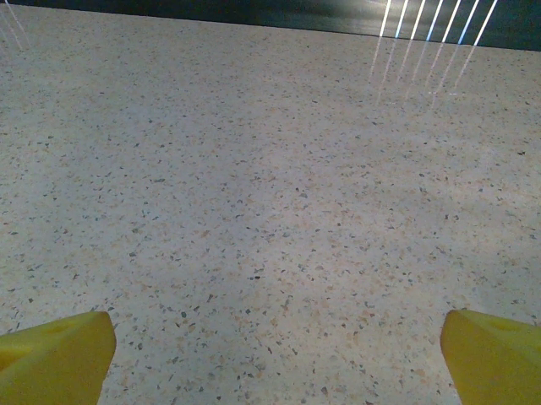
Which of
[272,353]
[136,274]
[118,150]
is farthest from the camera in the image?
[118,150]

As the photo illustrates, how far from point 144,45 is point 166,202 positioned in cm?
24.6

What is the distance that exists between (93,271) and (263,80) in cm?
23.2

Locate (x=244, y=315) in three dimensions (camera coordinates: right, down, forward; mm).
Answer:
(-14, 57, 171)

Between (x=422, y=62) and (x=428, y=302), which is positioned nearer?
(x=428, y=302)

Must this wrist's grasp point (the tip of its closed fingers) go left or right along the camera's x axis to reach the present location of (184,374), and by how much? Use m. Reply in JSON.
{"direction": "left", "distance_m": 0.042}

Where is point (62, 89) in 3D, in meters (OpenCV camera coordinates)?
(-0.196, -0.109, 0.308)

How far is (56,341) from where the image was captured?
7.2 cm

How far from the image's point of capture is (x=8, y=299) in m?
0.174

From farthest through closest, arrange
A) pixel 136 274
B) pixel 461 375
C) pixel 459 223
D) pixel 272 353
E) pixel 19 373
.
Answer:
pixel 459 223, pixel 136 274, pixel 272 353, pixel 461 375, pixel 19 373

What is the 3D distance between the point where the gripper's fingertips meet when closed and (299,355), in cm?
7.7

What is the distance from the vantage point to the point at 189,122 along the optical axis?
0.914ft

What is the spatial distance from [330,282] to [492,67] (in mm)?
328

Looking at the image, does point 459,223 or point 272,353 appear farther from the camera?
point 459,223

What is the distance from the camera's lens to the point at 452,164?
0.823 ft

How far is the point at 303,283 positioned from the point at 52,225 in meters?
0.159

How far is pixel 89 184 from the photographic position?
9.06 inches

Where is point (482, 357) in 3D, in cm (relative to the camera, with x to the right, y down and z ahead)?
(4.9, 3.5, 7.6)

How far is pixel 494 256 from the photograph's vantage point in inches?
7.80

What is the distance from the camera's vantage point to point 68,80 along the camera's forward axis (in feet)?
1.048

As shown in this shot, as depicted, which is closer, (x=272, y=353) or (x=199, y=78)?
(x=272, y=353)

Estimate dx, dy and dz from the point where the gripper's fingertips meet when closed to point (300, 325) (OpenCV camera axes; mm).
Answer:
(13, 26, 76)

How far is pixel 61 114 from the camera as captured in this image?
0.929 ft

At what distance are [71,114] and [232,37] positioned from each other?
203mm

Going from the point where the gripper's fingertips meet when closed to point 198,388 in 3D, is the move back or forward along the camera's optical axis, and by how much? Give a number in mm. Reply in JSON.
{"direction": "forward", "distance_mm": 56}

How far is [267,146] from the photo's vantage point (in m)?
0.260

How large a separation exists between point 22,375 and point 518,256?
239mm
